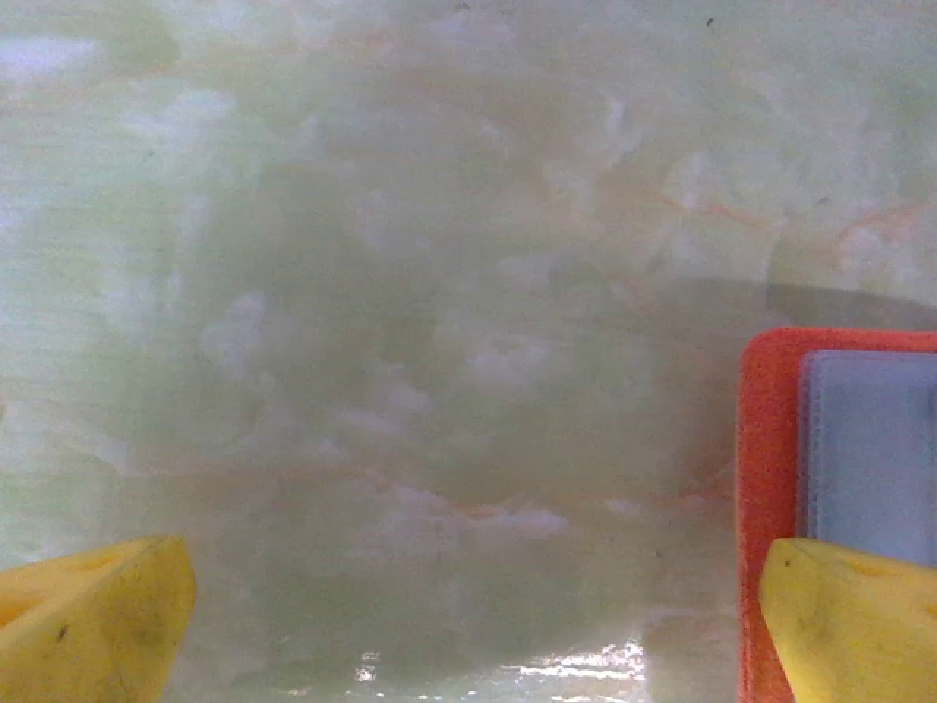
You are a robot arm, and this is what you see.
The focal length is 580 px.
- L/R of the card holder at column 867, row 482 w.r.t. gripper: Right.
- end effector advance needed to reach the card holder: 1.5 centimeters.
